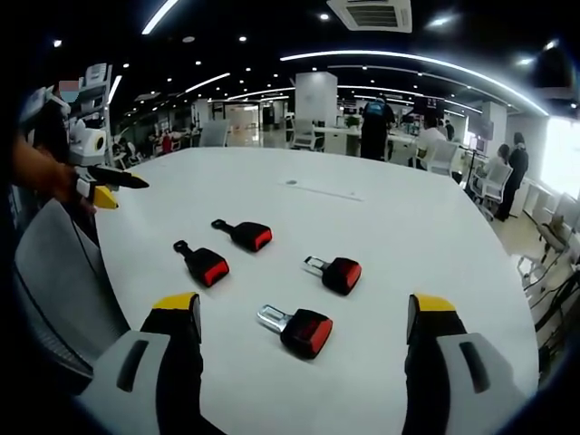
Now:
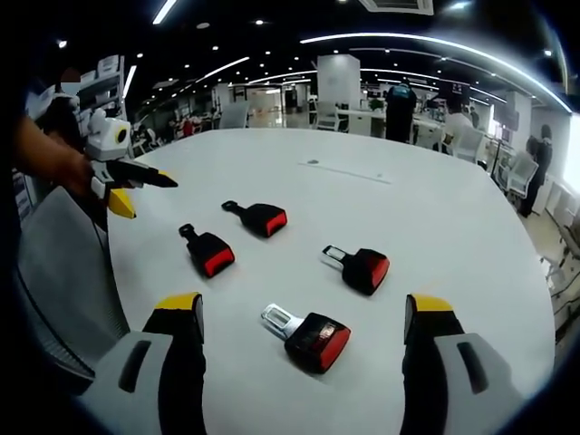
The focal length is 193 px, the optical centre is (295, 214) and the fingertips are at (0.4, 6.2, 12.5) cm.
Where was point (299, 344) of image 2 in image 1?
[291, 335]
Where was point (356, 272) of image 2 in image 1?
[333, 277]
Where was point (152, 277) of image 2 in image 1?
[152, 288]
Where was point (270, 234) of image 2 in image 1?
[258, 248]
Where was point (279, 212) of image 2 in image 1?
[265, 229]
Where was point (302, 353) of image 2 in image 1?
[294, 342]
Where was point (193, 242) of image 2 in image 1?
[189, 257]
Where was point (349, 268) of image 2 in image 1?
[327, 274]
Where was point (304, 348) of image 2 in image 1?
[295, 337]
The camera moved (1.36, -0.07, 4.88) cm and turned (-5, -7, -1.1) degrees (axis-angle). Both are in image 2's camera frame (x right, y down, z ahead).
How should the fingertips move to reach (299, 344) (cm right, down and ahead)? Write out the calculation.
In image 1: (291, 335)
Lens distortion: too large to triangulate
Depth by eye: about 14.1 cm
Right of the camera: about 0.3 cm
Down from the camera: about 11.5 cm
Offset = (right, down, depth) - fingertips = (0.3, 11.5, 14.1) - (0.4, 6.2, 12.5) = (-0.1, 5.3, 1.6) cm
Between the fingers? no
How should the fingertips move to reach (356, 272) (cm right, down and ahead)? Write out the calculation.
In image 1: (333, 277)
Lens distortion: small
Corrected for the turn = (333, 277) rotated by (5, 7, 1.1) degrees = (356, 261)
Parallax in y = 261 - 272 = -11 px
Pixels from centre = 261 - 214 = 47 px
Depth = (focal length * move down - pixels from centre * move ahead) / parallax = (193 * (-0.07) - 47 * 4.88) / (-11) = (-13.51 - 229.36) / (-11) = -242.87 / (-11) = 22.1 cm
Right of the camera: about 7.5 cm
Down from the camera: about 7.1 cm
Offset = (right, down, depth) - fingertips = (7.5, 7.1, 22.1) - (0.4, 6.2, 12.5) = (7.1, 0.9, 9.6) cm
Between the fingers? no
